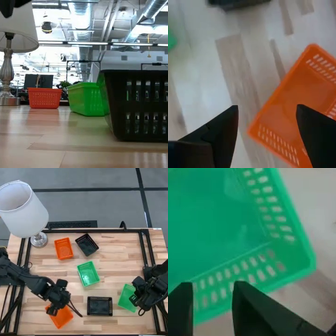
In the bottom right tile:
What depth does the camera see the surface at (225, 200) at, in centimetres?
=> 24.2 centimetres
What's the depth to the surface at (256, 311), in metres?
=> 0.085 metres
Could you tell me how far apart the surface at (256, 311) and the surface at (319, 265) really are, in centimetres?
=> 18.7 centimetres
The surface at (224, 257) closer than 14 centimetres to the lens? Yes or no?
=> no
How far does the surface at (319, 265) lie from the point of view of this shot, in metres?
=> 0.265 metres
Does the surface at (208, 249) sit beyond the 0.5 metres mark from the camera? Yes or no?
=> no
